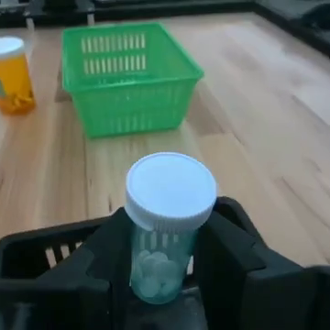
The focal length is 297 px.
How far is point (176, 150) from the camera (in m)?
0.259
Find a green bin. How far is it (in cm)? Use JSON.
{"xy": [125, 73], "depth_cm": 36.3}
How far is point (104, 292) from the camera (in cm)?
6.4
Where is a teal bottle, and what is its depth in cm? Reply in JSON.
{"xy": [165, 230], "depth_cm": 8.4}
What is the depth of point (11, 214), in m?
0.212
